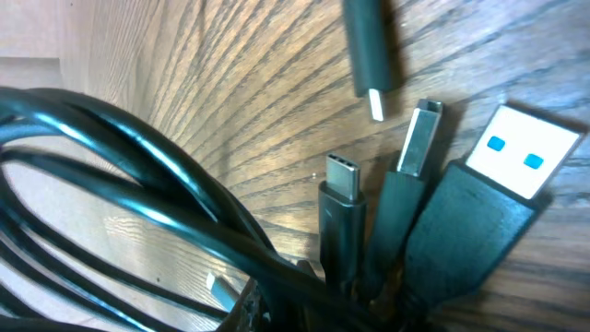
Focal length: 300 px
Query: Up or down relative to the camera picture to get the arm pointing at the silver connector at x=427, y=114? Reply in plain English.
Result: That's a move up.
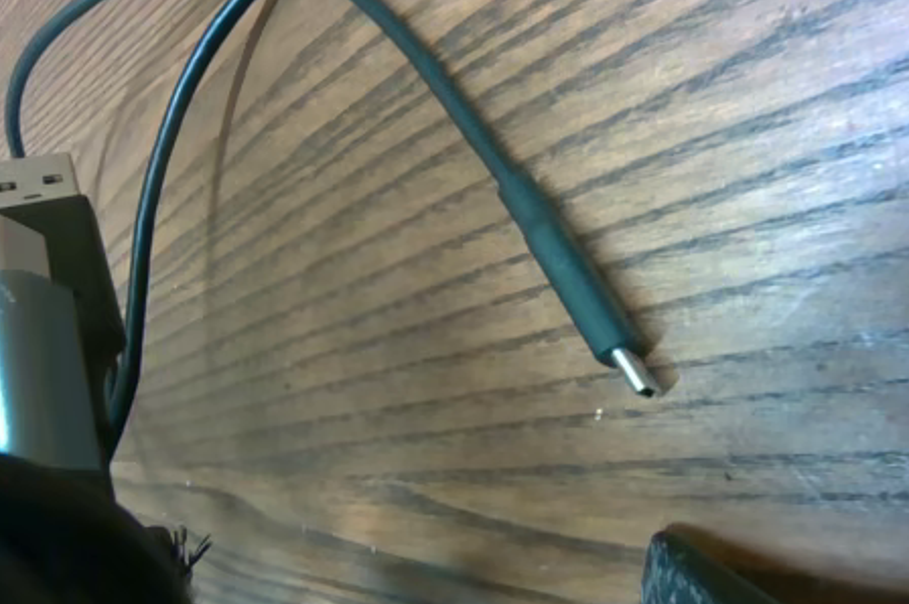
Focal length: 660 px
Query: Up or down relative to the camera picture to get the arm pointing at the silver connector at x=630, y=365? Reply in plain English.
Result: That's a move up.
